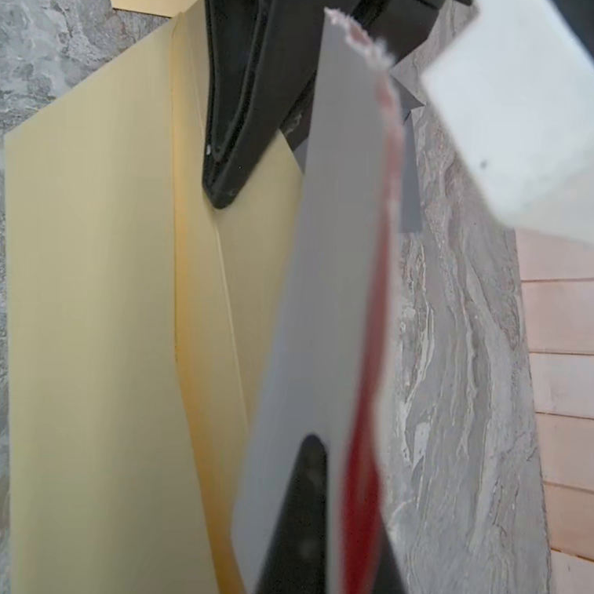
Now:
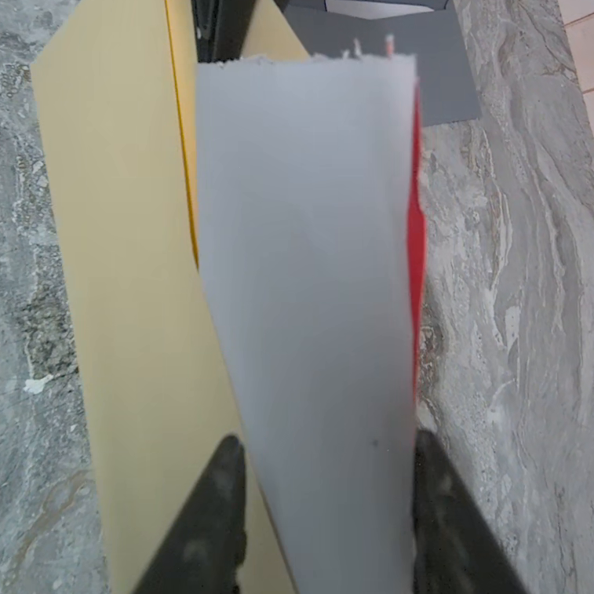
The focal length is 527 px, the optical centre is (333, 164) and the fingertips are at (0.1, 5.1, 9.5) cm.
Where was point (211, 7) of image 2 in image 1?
[228, 136]
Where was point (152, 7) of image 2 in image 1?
[160, 107]
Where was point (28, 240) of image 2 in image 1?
out of view
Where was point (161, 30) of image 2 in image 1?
[166, 130]
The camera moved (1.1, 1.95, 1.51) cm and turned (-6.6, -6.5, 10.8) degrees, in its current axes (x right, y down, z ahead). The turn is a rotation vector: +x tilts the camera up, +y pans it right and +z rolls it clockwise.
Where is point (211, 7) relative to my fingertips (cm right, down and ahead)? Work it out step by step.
In image 1: (228, 136)
Lens distortion: small, but non-square pixels can throw off triangulation
Estimated depth ≈ 13.8 cm
Right of the camera ≈ -3.2 cm
Down from the camera ≈ -3.8 cm
Offset = (right, down, depth) − fingertips = (-3.2, -3.8, 13.8) − (0.1, 5.1, 9.5) = (-3.3, -8.9, 4.3) cm
Between the fingers? no
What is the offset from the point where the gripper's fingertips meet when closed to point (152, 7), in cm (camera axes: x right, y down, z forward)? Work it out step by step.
In image 1: (160, 107)
Lens distortion: small, but non-square pixels can throw off triangulation
Estimated depth ≈ 15.4 cm
Right of the camera ≈ -5.3 cm
Down from the camera ≈ -4.3 cm
Offset = (right, down, depth) − fingertips = (-5.3, -4.3, 15.4) − (0.1, 5.1, 9.5) = (-5.4, -9.4, 5.9) cm
Between the fingers? no
